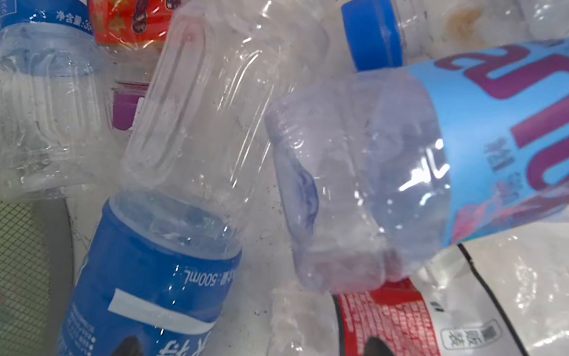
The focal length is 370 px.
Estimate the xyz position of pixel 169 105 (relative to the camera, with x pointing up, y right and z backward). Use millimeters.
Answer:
(27, -46, -140)

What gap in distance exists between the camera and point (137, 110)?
0.565ft

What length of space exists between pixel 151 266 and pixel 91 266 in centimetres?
2.8

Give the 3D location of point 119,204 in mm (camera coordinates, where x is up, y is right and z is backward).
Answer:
(-10, -67, -144)

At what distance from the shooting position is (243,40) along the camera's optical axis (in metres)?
0.134

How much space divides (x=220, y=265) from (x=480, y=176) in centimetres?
10.0

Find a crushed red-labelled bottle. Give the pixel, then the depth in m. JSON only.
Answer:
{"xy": [420, 338], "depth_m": 0.136}

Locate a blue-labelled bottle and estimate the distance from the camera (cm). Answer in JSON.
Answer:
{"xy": [149, 292], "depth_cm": 13.6}

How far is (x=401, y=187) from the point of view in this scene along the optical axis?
85mm

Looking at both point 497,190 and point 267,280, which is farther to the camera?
point 267,280

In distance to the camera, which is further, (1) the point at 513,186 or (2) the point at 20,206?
(2) the point at 20,206

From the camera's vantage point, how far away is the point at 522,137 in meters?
0.081

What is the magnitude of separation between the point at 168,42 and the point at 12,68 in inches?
3.35

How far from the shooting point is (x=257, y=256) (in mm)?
192

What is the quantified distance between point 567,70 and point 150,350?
0.491 feet

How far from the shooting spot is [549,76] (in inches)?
3.16

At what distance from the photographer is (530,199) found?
0.298ft

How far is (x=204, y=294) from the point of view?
14.6 cm
